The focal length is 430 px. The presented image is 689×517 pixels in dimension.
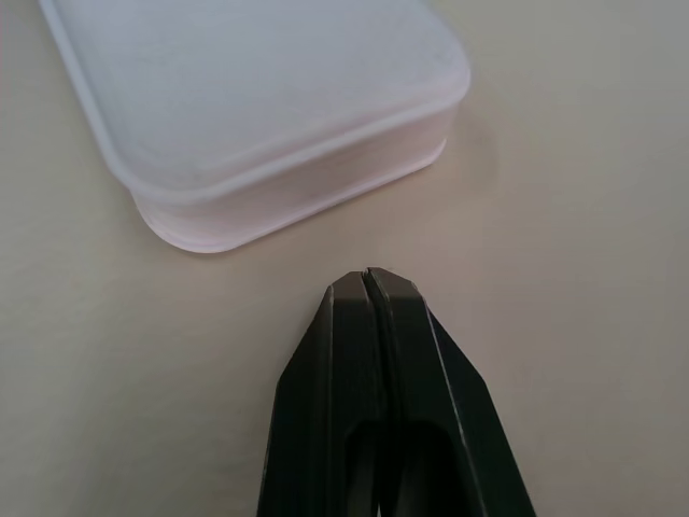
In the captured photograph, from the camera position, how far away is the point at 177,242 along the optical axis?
9.9 centimetres

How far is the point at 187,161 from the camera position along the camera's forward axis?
0.279ft

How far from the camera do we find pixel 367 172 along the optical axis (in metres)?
0.105

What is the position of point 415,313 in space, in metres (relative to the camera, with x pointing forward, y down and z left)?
(0.070, 0.009, -0.012)

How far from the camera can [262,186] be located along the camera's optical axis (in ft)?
0.291

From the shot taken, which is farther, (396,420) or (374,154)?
(374,154)

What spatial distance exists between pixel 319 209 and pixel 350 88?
2.9cm

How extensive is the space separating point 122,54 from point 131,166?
36mm

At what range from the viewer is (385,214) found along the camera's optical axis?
0.111m

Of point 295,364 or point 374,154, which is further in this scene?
point 374,154

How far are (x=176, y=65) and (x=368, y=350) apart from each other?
3.19 inches

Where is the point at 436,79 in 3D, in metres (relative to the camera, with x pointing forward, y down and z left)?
(0.097, -0.041, -0.022)

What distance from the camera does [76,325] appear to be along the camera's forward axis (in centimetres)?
9.4

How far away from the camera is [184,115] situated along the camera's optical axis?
0.092 metres

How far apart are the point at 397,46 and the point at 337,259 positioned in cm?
5.3

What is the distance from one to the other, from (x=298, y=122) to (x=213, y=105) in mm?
20

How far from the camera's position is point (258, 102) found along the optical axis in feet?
0.307

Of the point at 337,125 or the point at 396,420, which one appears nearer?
the point at 396,420

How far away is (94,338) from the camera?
9.3 centimetres

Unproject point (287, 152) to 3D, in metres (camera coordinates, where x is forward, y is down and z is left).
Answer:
(0.088, -0.022, 0.011)

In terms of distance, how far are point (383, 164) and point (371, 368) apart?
5.9 cm
